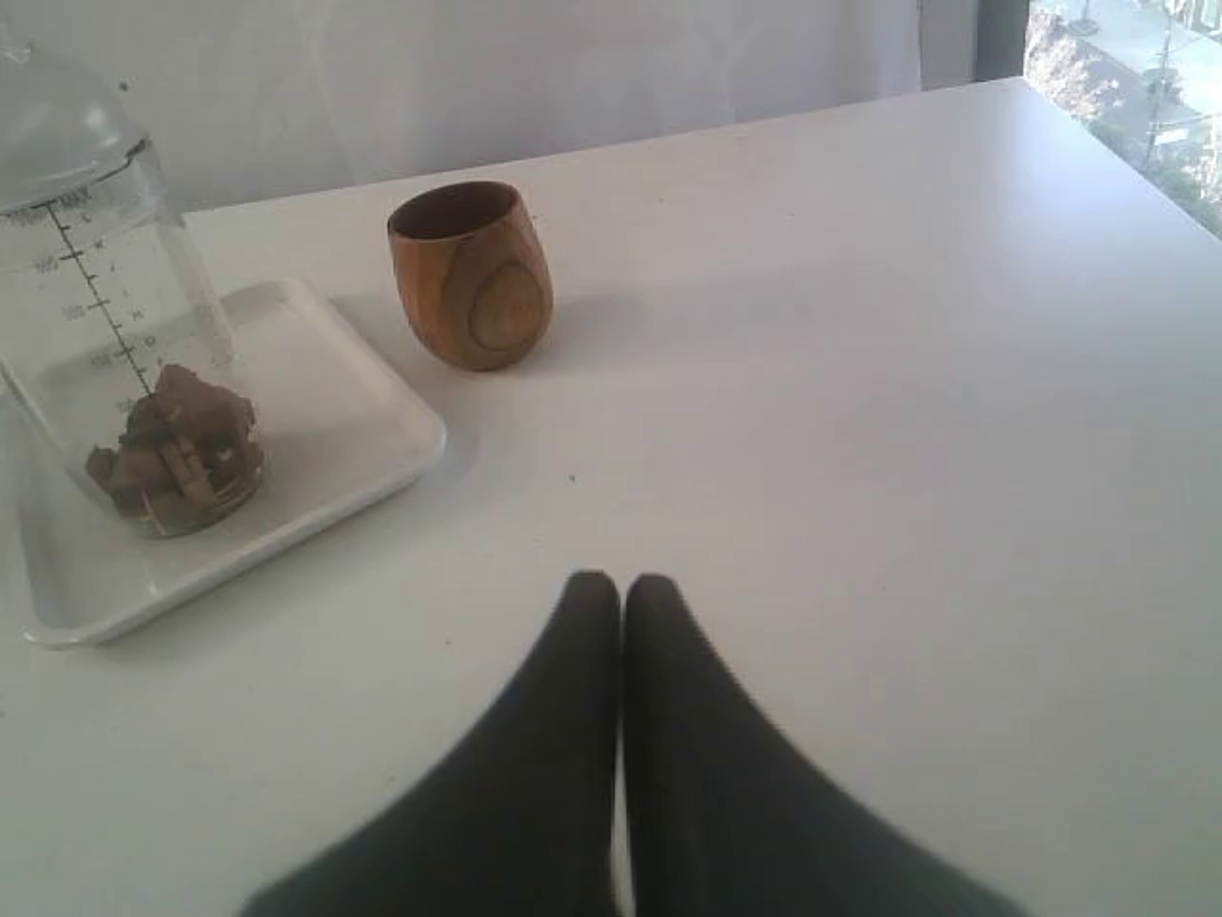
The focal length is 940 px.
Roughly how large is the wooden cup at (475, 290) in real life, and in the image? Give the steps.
Actual size ≈ 10.8 cm
Edges: (446, 185), (498, 369)
Apparent size = √((498 - 446)² + (369 - 185)²) = 191 px
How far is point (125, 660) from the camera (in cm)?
36.7
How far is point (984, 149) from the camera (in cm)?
62.3
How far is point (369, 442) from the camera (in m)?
0.46
